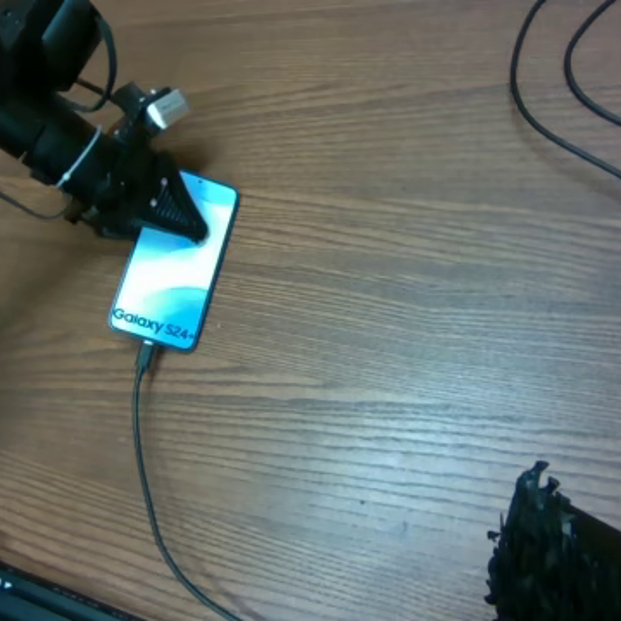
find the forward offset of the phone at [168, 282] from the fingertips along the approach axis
38.4 centimeters
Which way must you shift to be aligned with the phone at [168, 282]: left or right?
left
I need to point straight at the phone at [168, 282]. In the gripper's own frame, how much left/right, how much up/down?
left by 6.1 centimeters and down by 11.2 centimeters
